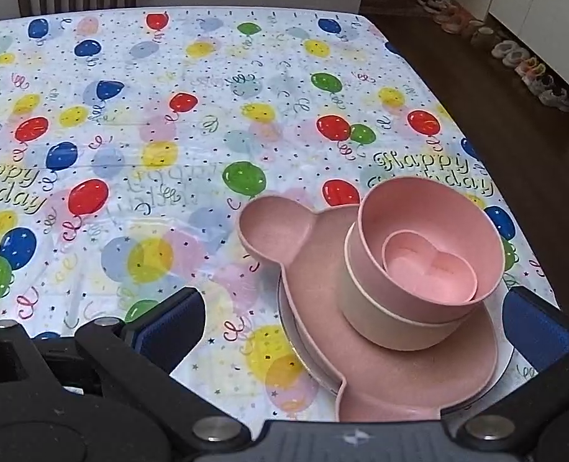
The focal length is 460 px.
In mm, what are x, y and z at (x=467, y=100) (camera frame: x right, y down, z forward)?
(861, -612, 2025)

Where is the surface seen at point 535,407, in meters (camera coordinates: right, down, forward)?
(0.039, 0.030, 0.063)

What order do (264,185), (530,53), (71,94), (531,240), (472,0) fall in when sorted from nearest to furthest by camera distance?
(264,185)
(71,94)
(531,240)
(530,53)
(472,0)

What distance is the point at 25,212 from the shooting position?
0.424 metres

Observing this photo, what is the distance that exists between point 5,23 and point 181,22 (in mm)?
329

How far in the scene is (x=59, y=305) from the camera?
0.369 metres

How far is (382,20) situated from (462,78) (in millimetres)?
673

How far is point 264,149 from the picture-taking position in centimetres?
51.7

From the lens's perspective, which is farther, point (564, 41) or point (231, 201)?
point (564, 41)

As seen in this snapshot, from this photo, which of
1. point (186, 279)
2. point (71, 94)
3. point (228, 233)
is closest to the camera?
point (186, 279)

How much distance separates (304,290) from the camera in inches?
14.09

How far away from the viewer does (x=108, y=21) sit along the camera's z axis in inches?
26.76

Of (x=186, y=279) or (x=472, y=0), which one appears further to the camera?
(x=472, y=0)

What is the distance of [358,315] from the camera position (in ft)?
1.069

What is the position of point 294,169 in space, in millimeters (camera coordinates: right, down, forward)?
(11, -66, 502)

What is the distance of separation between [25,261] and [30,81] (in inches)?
12.31

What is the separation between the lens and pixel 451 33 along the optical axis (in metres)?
2.529

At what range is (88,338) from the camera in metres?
0.094

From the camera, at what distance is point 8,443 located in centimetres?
5.6

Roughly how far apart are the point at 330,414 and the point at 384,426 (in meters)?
0.295

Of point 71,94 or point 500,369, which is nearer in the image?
point 500,369

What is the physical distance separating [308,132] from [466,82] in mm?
1934

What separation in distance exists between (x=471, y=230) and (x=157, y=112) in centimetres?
39.0
